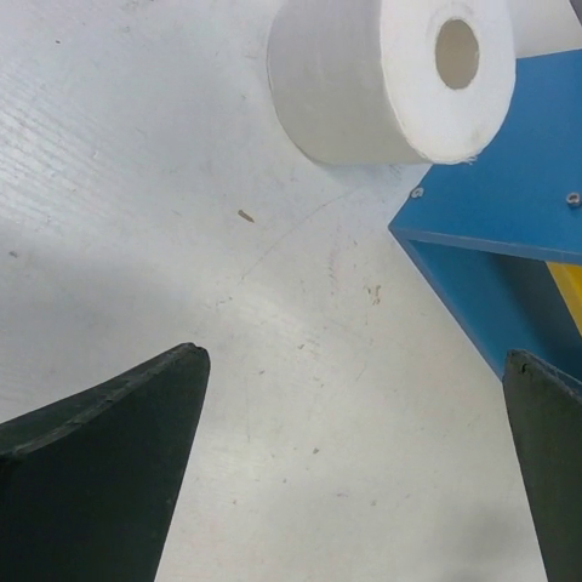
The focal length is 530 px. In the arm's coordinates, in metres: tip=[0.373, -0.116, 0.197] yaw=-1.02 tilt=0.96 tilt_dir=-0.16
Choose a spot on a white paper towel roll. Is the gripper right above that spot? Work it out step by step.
White paper towel roll: at (393, 69)
Going straight down, the gripper lands at: (129, 274)
Gap right in the image: about 0.095 m
Gap up in the image: about 0.101 m
Image right, in the arm's axes = (cos(yaw), sin(yaw)) = (cos(-1.02), sin(-1.02)) = (0.523, -0.852)
Image up, in the arm's axes = (-sin(yaw), cos(yaw)) = (0.852, 0.523)
Move = gap right * image right + gap up * image up = 0.095 * (0.523, -0.852) + 0.101 * (0.852, 0.523) = (0.136, -0.028) m
Target = tip + move = (0.373, -0.116) + (0.136, -0.028) = (0.509, -0.144) m
Length of the move = sqrt(0.136^2 + (-0.028)^2) = 0.139 m
Lined up (within 0.02 m)? 0.139 >= 0.02, so no
